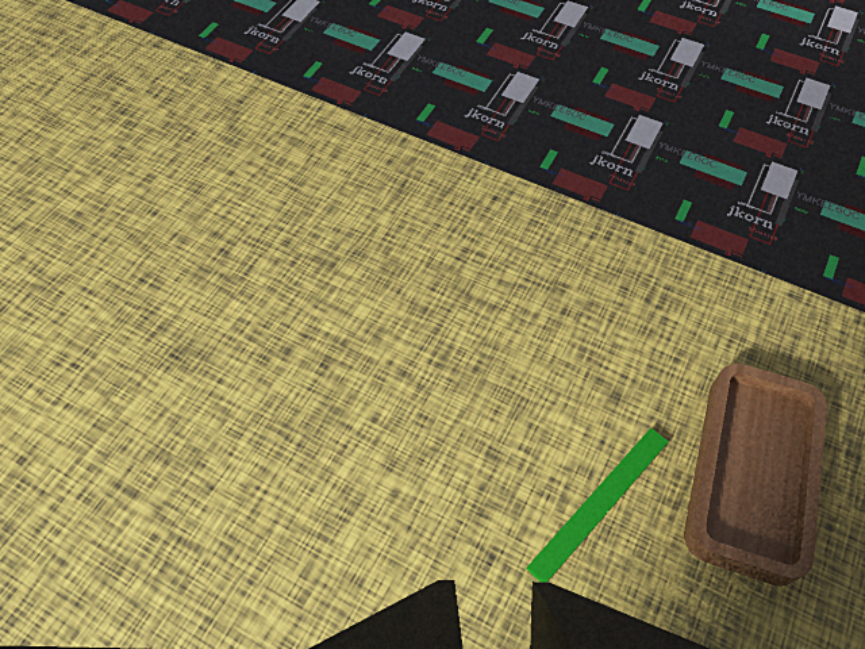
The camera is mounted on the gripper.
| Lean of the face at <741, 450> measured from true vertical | 90° |
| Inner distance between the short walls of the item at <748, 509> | 8.7 centimetres |
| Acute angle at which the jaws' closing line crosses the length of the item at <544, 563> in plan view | 47° |
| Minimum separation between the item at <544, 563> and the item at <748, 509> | 1.5 centimetres |
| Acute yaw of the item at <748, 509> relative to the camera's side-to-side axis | 71° |
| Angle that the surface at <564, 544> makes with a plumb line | 90° |
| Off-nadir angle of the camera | 32° |
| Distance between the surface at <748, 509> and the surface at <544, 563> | 9.7 centimetres |
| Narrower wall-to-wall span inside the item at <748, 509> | 4.0 centimetres |
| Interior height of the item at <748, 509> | 0.9 centimetres |
